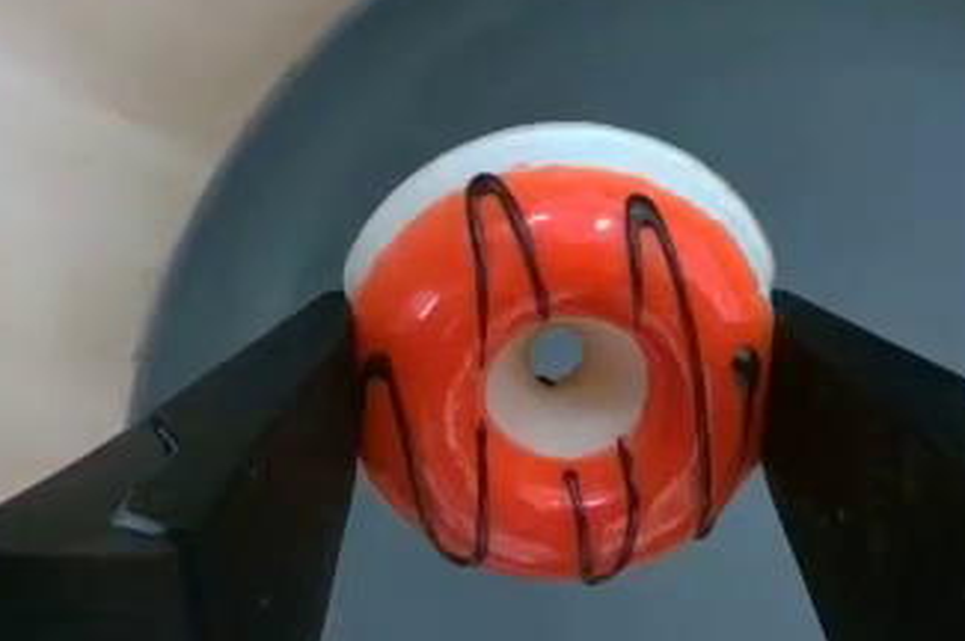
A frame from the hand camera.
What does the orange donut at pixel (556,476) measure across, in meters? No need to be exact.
0.04 m
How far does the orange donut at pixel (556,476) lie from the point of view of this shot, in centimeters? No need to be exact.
10 cm
